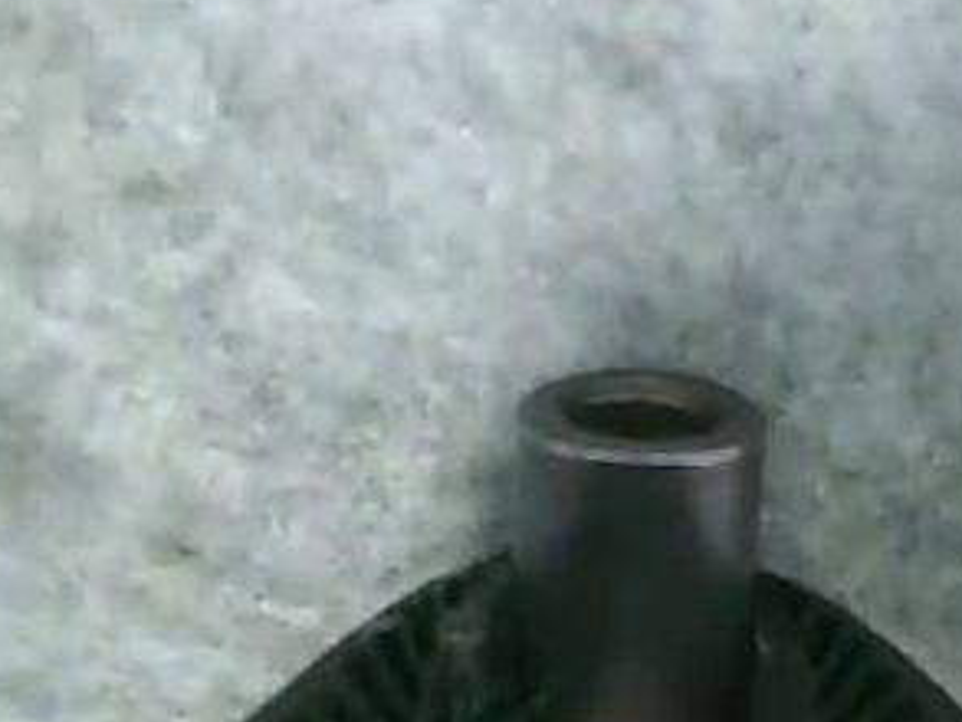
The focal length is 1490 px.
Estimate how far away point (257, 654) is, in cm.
12.1
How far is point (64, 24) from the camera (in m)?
0.106
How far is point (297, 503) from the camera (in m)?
0.117
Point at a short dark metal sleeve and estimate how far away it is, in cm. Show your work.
Position in the image: (638, 464)
Opposite edges: (512, 617), (748, 629)
Size in the image = sqrt((748 - 512)**2 + (629 - 617)**2) = 236 px
Real size ~ 1.7 cm
Distance = focal length * real size / size in the image = 1490 * 1.7 / 236 = 10.7 cm
